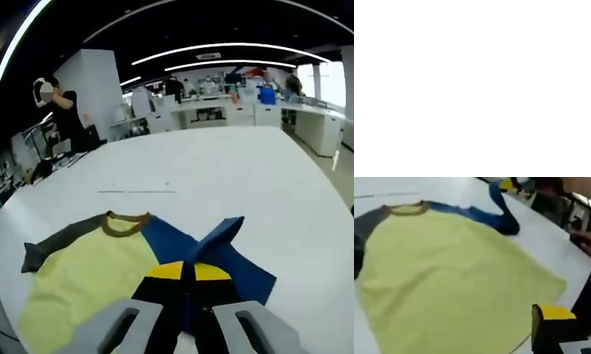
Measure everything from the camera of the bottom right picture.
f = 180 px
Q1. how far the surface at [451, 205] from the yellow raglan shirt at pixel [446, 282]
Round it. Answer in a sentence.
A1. I'd say 32 centimeters.

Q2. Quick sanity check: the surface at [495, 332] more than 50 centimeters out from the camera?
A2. No

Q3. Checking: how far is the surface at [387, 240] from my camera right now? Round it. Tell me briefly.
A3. Close to 31 centimeters.

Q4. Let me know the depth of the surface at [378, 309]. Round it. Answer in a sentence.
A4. I'd estimate 21 centimeters.

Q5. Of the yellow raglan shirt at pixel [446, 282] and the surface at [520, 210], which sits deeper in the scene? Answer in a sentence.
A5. That's the surface at [520, 210].

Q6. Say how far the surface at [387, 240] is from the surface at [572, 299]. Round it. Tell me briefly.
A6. Straight line: 41 centimeters.

